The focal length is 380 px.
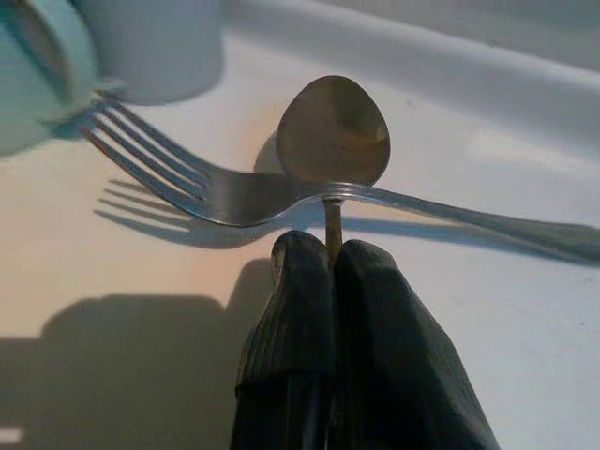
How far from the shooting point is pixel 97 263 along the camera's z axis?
132 millimetres

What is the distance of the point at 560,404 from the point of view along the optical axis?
0.106 meters

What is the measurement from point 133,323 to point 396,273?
0.277ft

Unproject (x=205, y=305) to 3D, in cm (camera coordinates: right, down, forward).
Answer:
(-3.2, 2.5, 12.2)

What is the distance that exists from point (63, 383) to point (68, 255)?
0.156 feet

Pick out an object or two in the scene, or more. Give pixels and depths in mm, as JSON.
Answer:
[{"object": "spoon", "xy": [334, 131], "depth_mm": 142}]

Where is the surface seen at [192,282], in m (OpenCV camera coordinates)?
(-0.038, 0.019, 0.127)

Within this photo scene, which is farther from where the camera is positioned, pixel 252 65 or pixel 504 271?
pixel 252 65

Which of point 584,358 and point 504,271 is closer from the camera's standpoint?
point 584,358

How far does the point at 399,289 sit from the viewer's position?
0.238ft

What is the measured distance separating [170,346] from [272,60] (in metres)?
0.193

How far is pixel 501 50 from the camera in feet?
0.617

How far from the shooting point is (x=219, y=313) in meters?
0.120

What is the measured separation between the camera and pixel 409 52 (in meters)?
0.208

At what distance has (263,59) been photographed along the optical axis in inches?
9.57

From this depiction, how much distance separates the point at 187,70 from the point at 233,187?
0.088 metres

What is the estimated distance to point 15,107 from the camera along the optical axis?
156 millimetres

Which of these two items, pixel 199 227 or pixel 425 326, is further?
pixel 199 227
